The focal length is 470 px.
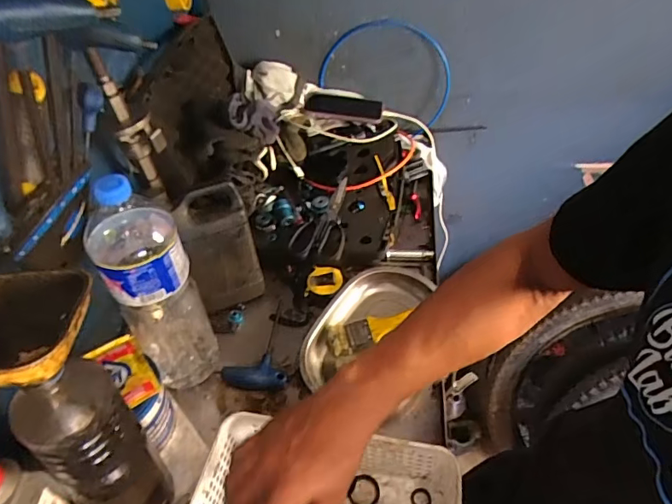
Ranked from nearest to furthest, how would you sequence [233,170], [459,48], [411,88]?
[233,170], [459,48], [411,88]

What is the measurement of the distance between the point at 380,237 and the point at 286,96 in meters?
0.35

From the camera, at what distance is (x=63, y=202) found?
0.44 m

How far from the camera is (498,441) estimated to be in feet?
3.83

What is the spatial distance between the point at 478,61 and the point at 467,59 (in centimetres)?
3.2

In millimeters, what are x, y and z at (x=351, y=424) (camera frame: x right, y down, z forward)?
(13, 144, 399)

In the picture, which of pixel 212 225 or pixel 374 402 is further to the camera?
pixel 212 225

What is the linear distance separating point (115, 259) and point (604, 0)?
0.96m

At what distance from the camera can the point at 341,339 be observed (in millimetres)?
639

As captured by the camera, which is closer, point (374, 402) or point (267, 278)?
point (374, 402)

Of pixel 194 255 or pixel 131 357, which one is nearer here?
pixel 131 357

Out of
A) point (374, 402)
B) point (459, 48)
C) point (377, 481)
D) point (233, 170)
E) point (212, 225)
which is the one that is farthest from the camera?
point (459, 48)

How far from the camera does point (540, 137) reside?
1.06 m

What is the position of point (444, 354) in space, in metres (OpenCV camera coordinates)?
(0.098, 0.092, 0.430)

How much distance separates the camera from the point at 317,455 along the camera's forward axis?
1.265ft

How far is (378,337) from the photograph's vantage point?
2.068 ft

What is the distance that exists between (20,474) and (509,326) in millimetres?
447

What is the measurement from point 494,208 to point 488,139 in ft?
0.62

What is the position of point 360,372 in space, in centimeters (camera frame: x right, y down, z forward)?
(2.2, 10.6, 42.0)

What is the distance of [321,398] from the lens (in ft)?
1.36

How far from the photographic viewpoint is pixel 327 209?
75.7cm

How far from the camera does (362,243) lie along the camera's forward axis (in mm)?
717

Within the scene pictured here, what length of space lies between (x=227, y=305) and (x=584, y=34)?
855 mm
